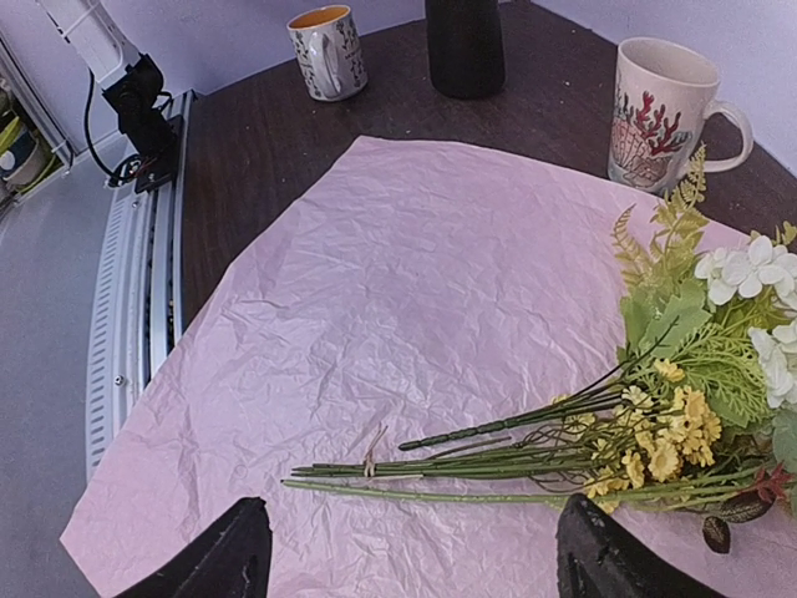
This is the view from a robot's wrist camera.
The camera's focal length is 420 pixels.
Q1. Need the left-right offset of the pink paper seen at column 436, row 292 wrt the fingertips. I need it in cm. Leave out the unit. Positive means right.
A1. +2.3

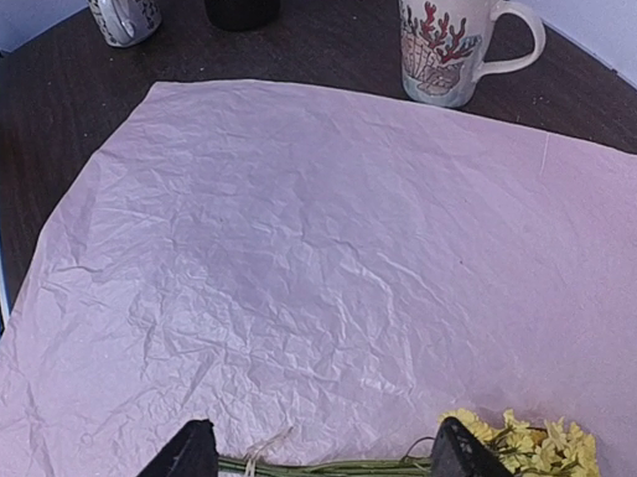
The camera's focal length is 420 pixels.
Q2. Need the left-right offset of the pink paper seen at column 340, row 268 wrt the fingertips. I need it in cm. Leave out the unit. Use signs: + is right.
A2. +1.6

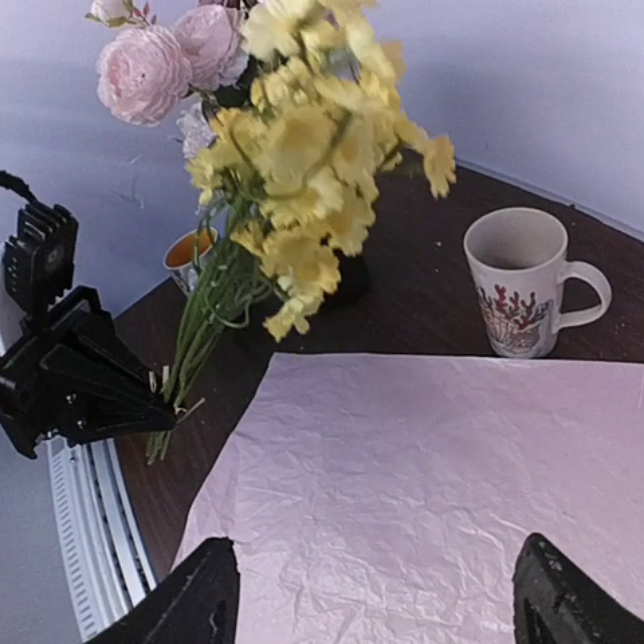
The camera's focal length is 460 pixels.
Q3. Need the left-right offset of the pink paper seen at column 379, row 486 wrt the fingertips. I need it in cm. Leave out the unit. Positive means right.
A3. +0.9

